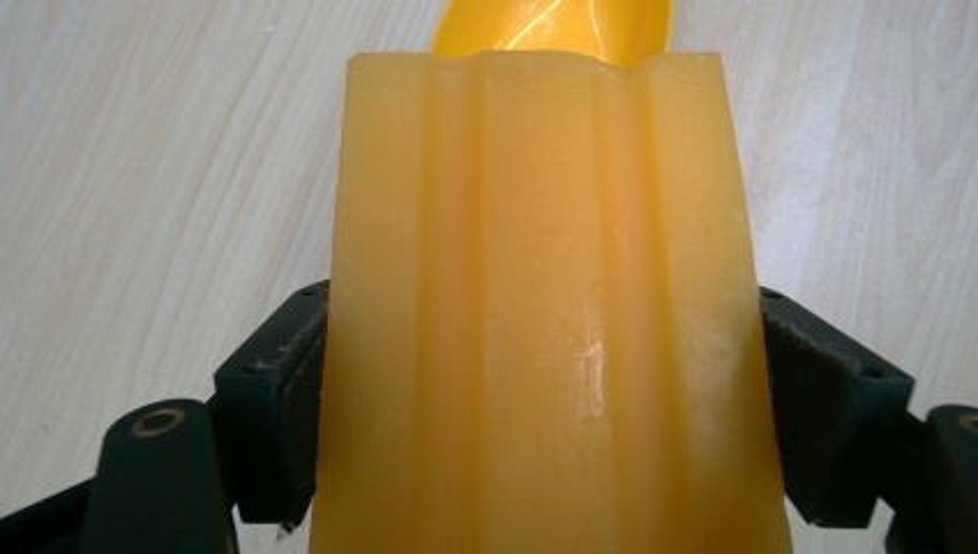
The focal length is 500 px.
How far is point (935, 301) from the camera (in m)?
0.193
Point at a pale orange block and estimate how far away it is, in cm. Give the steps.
Pixel: (543, 312)
Edge pixels: (330, 302), (757, 302)
Size in pixels = 757 - 330 = 427 px
True size ~ 6.7 cm
Depth = focal length * true size / size in pixels = 500 * 6.7 / 427 = 7.8 cm
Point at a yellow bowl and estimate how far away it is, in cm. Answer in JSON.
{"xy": [554, 26], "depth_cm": 21.3}
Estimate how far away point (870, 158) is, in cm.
20.5
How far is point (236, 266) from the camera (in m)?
0.226
